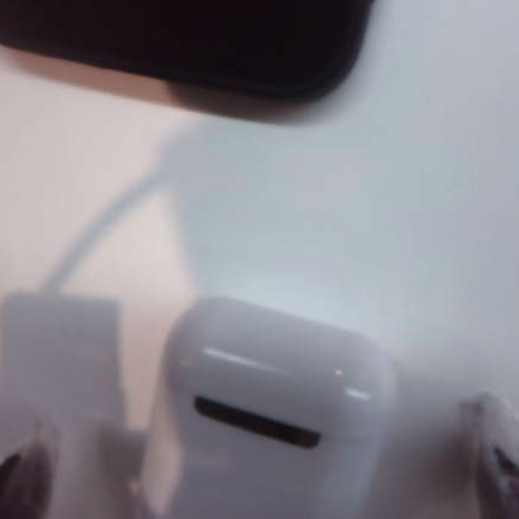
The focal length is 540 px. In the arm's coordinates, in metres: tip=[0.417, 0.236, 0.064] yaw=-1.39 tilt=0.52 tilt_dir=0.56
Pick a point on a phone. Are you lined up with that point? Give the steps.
Phone: at (251, 23)
Going straight down, the gripper lands at: (259, 451)
Error right in the image: about -0.004 m
Error up in the image: about 0.074 m
Image right, in the arm's axes = (cos(yaw), sin(yaw)) = (cos(-1.39), sin(-1.39)) = (0.180, -0.984)
Image up, in the arm's axes = (-sin(yaw), cos(yaw)) = (0.984, 0.180)
Move = error right * image right + error up * image up = -0.004 * (0.180, -0.984) + 0.074 * (0.984, 0.180) = (0.072, 0.017) m
Goal = tip + move = (0.417, 0.236) + (0.072, 0.017) = (0.489, 0.253) m
Distance to move = sqrt(0.072^2 + 0.017^2) = 0.074 m
Lined up (within 0.02 m)? 0.074 >= 0.02, so no
